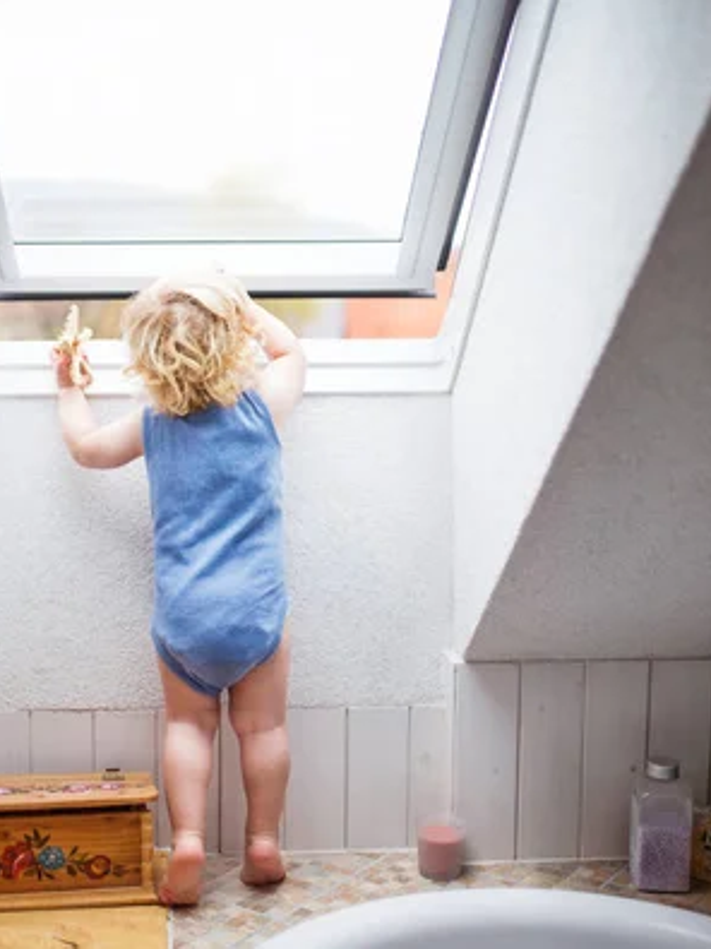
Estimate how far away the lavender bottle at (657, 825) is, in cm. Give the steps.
Endpoints: (663, 757), (659, 892)
Real size: about 22.0 cm
Size in the image = sqrt((663 - 659)^2 + (892 - 757)^2) = 135 px
Focal length: about 1220 px
Depth = focal length * real size / size in the image = 1220 * 22.0 / 135 = 198.8 cm
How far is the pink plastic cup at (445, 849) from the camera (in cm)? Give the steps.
Endpoints: (442, 816), (442, 883)
Real size: about 11.1 cm
Size in the image = 883 - 816 = 67 px
Depth = focal length * real size / size in the image = 1220 * 11.1 / 67 = 202.1 cm
